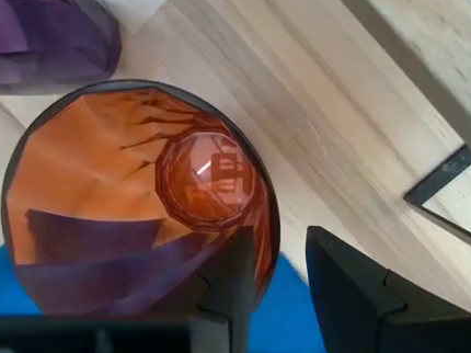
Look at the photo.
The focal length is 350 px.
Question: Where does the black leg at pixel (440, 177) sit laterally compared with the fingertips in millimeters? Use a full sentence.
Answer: To line the gripper up with the black leg at pixel (440, 177), it needs to move 97 millimeters to the right.

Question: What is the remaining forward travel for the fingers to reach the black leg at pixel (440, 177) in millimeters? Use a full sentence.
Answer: Along the gripper's pointing direction, the black leg at pixel (440, 177) lies ahead of the fingertips by 92 millimeters.

